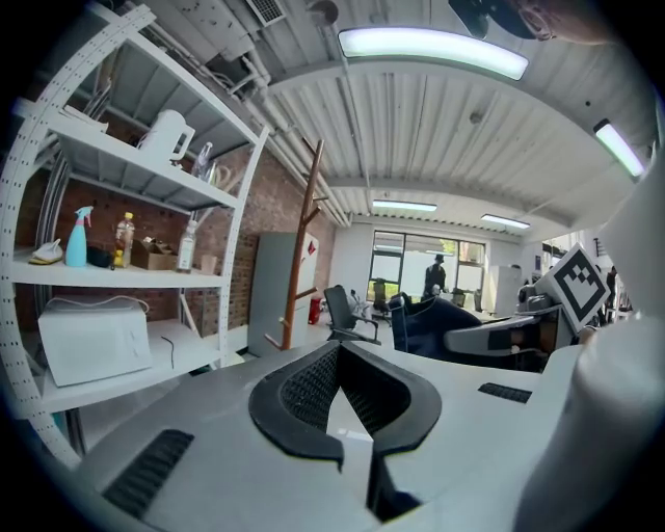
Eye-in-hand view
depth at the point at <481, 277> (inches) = 139.3
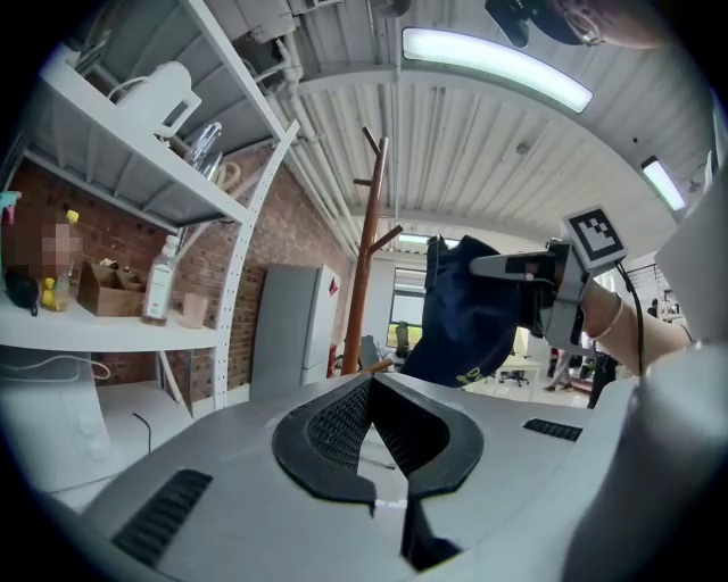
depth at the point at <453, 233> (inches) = 116.9
